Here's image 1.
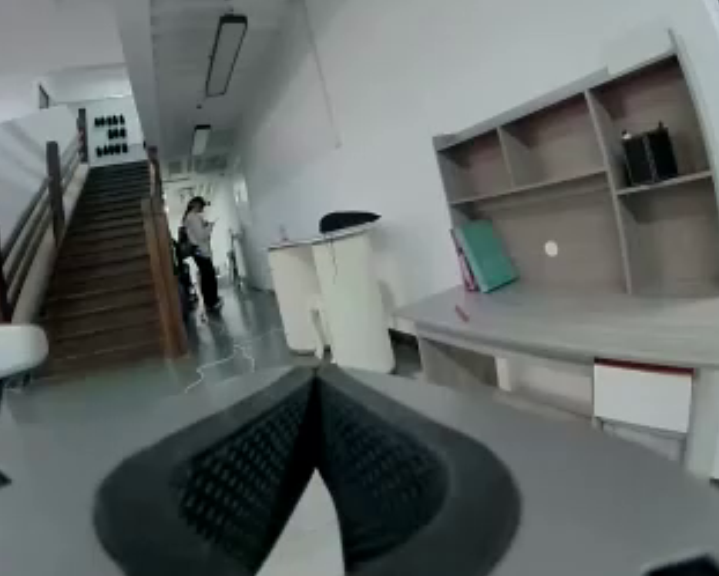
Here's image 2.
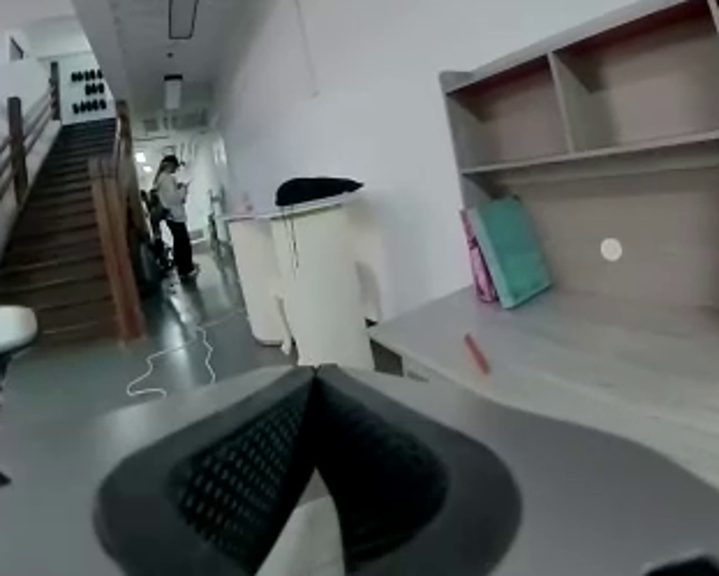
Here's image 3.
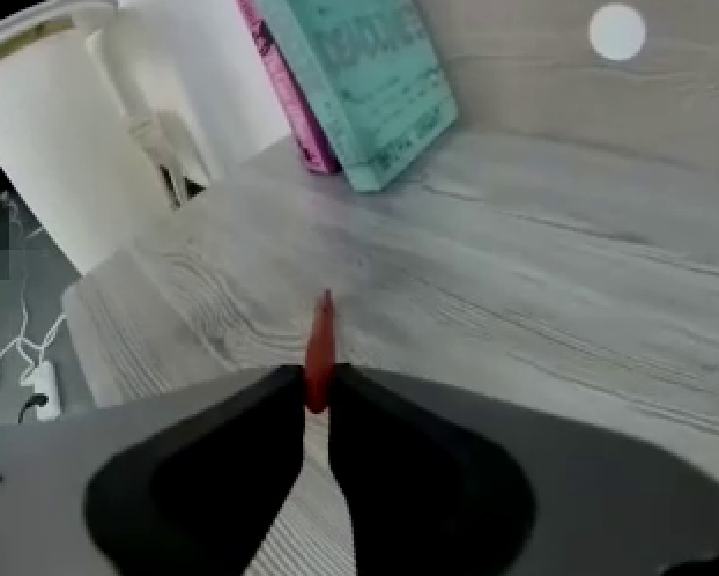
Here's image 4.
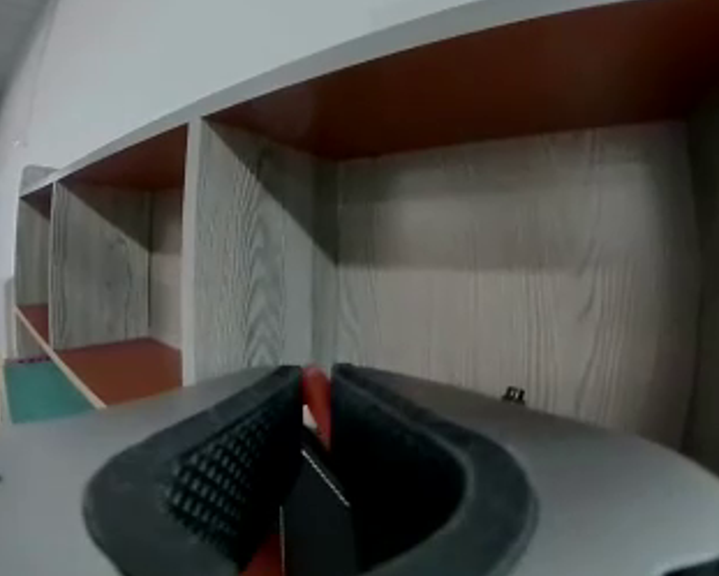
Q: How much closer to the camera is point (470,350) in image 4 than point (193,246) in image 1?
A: 4.02 m
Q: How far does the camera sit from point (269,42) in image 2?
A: 1.91 m
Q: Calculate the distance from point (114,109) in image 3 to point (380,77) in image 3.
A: 0.65 m
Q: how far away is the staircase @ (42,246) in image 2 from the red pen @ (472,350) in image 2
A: 3.68 m
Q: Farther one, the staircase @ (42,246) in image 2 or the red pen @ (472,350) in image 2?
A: the staircase
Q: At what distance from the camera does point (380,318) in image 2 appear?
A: 1.75 m
